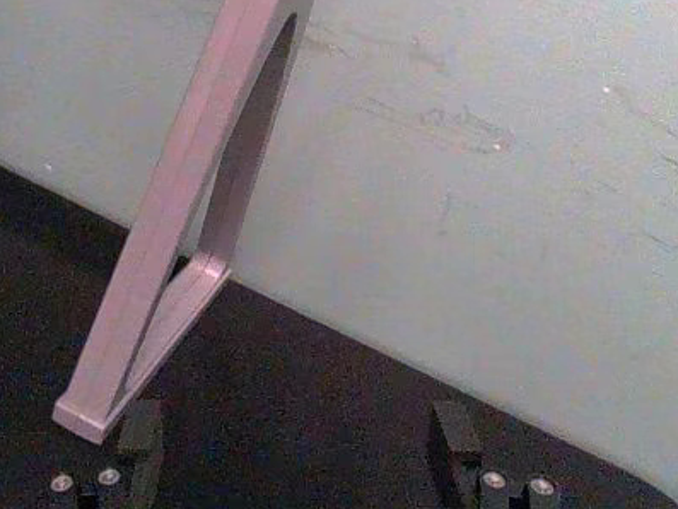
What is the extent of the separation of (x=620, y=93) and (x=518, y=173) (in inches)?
2.65

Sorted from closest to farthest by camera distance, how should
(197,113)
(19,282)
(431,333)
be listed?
(197,113), (19,282), (431,333)

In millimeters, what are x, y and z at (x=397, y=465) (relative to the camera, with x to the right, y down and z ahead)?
(30, 110, 367)

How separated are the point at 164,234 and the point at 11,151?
247 millimetres

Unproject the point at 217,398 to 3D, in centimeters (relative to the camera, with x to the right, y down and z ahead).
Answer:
(-6.3, 7.5, 35.0)

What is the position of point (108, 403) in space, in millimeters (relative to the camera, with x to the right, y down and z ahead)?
(-100, 65, 288)

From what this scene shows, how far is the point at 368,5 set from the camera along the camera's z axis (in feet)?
1.220

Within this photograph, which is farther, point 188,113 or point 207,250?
point 207,250

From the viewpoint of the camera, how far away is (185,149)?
262 mm

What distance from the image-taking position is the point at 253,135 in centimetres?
35.5

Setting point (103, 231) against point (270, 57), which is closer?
point (270, 57)

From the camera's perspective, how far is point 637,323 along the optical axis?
421mm

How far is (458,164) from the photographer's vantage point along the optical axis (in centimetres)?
40.0

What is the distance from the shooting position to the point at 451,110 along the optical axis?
389 millimetres

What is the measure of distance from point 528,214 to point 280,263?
6.14 inches

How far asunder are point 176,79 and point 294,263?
5.52 inches

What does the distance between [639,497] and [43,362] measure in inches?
14.01

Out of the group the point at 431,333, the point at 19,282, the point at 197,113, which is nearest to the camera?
the point at 197,113

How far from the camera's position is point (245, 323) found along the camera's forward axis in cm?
41.5

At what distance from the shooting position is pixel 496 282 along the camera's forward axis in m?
0.425

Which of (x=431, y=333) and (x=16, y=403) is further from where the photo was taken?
(x=431, y=333)

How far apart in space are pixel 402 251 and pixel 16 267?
0.230m

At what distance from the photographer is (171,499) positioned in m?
0.288
